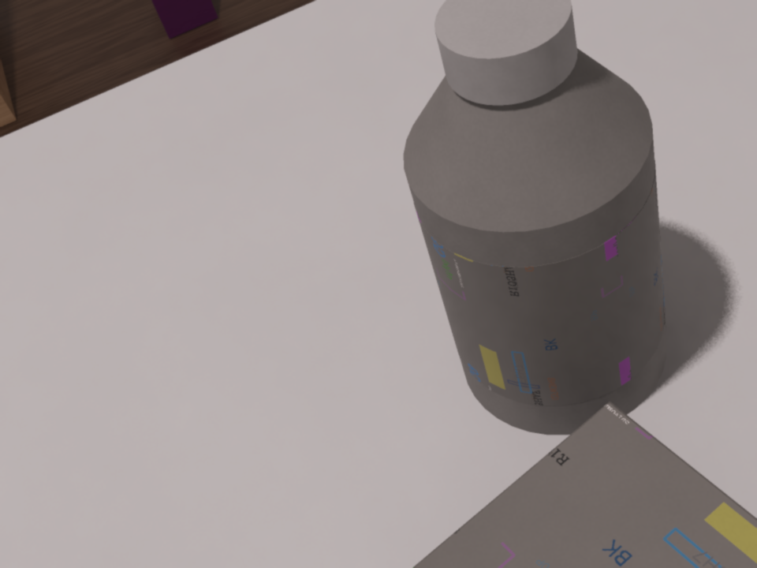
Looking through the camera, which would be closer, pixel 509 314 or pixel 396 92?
pixel 509 314

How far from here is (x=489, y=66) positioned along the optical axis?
0.782 ft

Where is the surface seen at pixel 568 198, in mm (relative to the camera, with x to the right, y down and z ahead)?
(42, -19, 252)

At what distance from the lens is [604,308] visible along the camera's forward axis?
279 millimetres

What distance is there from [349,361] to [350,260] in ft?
0.139

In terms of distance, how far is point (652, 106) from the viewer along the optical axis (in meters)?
0.393

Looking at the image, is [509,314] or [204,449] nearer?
[509,314]

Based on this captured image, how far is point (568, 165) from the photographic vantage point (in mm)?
250

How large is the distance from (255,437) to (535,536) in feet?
0.345

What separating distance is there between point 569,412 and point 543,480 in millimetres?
35

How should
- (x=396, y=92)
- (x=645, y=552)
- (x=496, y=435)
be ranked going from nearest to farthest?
(x=645, y=552) < (x=496, y=435) < (x=396, y=92)

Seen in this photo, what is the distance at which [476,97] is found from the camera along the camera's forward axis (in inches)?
9.73

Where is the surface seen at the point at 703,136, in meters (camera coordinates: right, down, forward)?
(0.109, -0.049, 0.378)

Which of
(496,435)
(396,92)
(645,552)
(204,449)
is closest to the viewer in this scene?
(645,552)

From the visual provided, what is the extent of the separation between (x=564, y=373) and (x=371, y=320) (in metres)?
0.084

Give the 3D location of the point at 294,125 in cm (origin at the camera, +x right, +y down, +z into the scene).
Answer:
(-3.2, -6.1, 43.2)

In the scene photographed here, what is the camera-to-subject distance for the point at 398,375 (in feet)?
1.126

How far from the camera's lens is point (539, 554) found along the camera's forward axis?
264 millimetres

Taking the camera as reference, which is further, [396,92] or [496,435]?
[396,92]

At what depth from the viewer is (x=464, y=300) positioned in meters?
0.285

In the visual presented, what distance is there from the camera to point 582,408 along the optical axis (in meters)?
0.307

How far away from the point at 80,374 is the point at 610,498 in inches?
7.39

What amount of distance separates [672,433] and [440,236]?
0.092m
